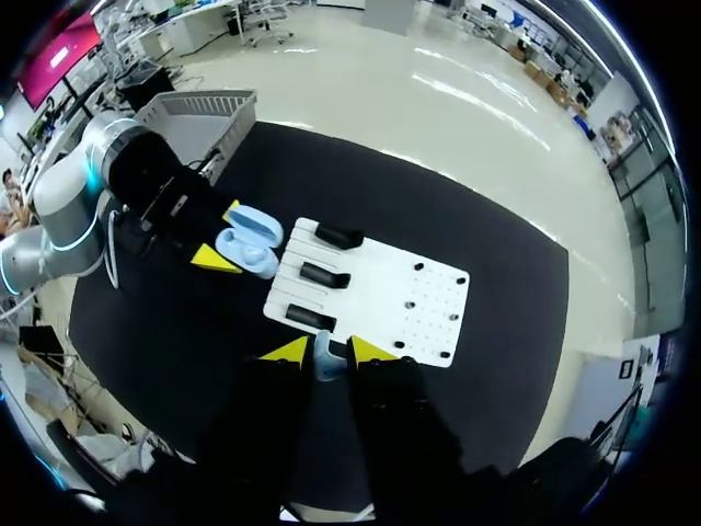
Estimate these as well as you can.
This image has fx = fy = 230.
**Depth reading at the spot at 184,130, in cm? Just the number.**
40.5

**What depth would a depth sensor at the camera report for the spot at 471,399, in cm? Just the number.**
29.3

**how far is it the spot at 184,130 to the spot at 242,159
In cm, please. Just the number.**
22.2

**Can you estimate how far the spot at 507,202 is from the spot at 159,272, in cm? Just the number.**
183.1

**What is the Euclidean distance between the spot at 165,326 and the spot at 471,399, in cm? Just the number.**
52.6

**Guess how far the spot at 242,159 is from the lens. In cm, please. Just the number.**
38.4

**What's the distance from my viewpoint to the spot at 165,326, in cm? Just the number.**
28.8

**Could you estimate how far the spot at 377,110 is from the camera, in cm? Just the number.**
147.4

